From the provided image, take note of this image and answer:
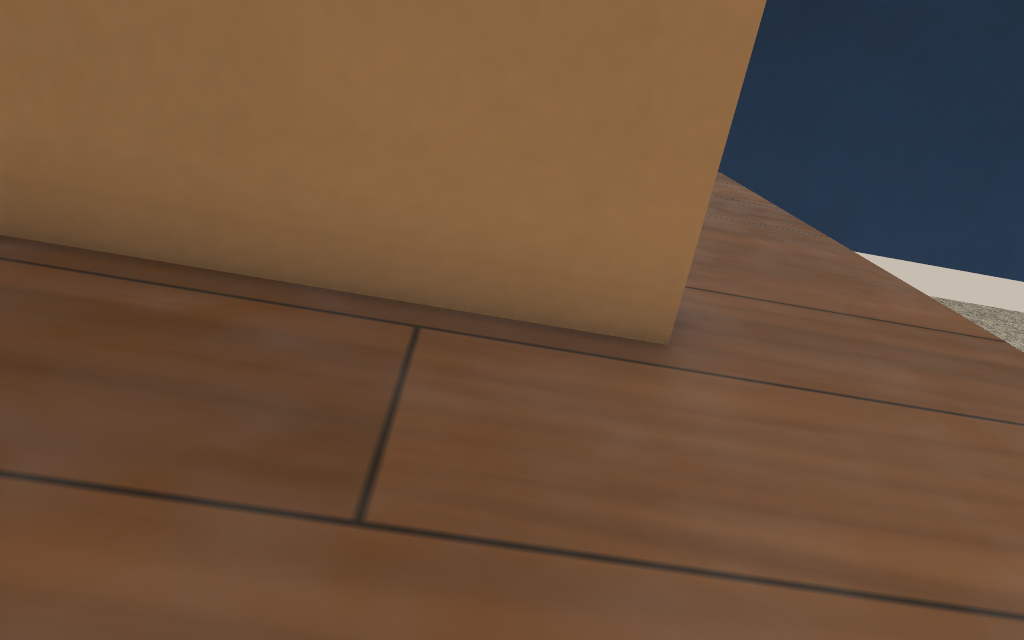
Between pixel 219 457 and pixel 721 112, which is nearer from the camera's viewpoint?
pixel 219 457

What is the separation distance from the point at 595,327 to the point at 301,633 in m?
0.195

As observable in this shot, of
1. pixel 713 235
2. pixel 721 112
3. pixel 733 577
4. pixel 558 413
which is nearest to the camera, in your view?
pixel 733 577

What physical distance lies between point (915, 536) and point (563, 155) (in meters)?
0.174

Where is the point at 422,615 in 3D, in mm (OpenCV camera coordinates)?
(-18, 59, 140)

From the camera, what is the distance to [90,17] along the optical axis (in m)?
0.255

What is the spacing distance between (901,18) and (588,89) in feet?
19.897

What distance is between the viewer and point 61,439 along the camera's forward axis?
17.0cm

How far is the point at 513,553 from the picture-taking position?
162 millimetres

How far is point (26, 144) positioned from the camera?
0.271 metres

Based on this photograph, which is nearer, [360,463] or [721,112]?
[360,463]

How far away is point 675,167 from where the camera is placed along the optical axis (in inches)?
10.90

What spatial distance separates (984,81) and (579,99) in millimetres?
6445

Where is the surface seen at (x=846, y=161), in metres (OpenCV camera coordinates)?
(2.644, -1.253, 5.558)

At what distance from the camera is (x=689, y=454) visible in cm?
21.9

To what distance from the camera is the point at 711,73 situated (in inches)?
10.41

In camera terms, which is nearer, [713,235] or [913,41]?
[713,235]

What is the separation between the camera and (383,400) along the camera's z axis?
21.6 centimetres

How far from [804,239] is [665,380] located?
1.288 ft

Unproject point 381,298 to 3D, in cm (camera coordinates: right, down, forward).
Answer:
(-5.5, -0.9, 29.5)

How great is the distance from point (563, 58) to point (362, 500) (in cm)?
17.7

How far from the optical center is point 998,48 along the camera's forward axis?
5.263 metres

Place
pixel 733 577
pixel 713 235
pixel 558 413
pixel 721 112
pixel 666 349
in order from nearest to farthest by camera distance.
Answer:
pixel 733 577 < pixel 558 413 < pixel 721 112 < pixel 666 349 < pixel 713 235
